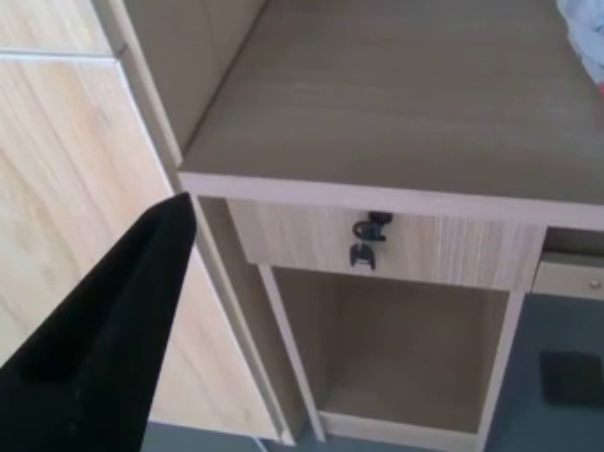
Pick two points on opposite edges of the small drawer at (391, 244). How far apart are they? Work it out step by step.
True size: about 28.4 cm
Edge pixels: (237, 230), (537, 259)
Size in pixels = sqrt((537 - 237)^2 + (259 - 230)^2) = 301 px
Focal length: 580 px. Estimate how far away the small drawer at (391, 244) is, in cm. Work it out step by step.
Distance = focal length * true size / size in pixels = 580 * 28.4 / 301 = 54.7 cm
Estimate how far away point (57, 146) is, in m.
0.50
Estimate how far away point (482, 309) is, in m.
1.03
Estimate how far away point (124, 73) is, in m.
0.43
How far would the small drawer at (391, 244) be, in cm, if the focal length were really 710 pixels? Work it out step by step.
Distance = focal length * true size / size in pixels = 710 * 28.4 / 301 = 67.0 cm
